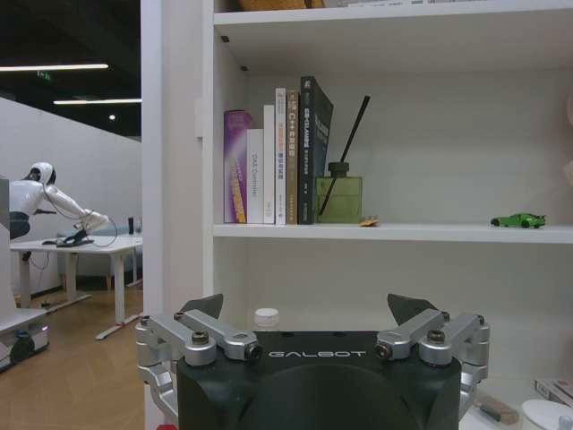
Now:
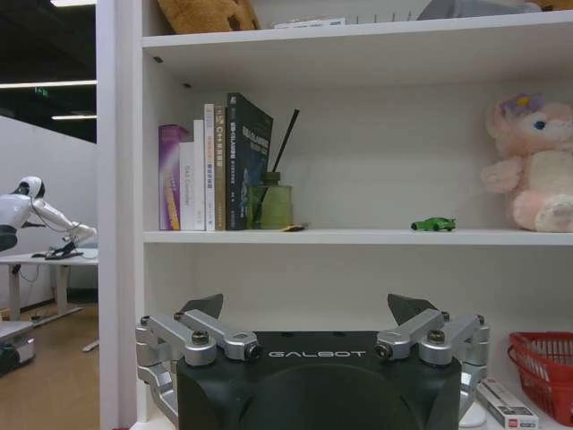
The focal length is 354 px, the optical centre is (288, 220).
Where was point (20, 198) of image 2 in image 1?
[31, 184]
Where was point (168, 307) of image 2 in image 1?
[229, 304]
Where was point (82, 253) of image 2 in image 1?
[93, 241]
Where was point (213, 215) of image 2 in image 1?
[284, 207]
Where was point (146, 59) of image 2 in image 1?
[216, 38]
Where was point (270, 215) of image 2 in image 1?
[337, 208]
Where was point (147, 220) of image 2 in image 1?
[215, 213]
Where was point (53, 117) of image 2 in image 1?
[54, 102]
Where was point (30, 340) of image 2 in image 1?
[44, 328]
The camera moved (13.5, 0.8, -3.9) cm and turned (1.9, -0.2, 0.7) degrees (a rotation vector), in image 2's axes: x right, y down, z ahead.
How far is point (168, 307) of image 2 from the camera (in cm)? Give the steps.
Match in image 1: (229, 304)
Lens distortion: small
Corrected for the turn = (229, 304) rotated by (-1.9, 0.2, -0.7) degrees = (231, 317)
Disparity in x = 231 - 168 = 63 px
Pixels from centre = 231 - 288 = -57 px
Depth = (focal length * move right - pixels from centre * move ahead) / disparity = (354 * 13.5 - (-57) * (-3.9)) / 63 = (4779 - 222.3) / 63 = 4556.7 / 63 = 72.3 cm
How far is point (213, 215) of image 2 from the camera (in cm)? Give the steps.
Match in image 1: (284, 207)
Lens distortion: small
Corrected for the turn = (284, 207) rotated by (-1.9, 0.2, -0.7) degrees = (285, 219)
Disparity in x = 285 - 213 = 72 px
Pixels from centre = 285 - 288 = -3 px
Depth = (focal length * move right - pixels from centre * move ahead) / disparity = (354 * 13.5 - (-3) * (-3.9)) / 72 = (4779 - 11.7) / 72 = 4767.3 / 72 = 66.2 cm
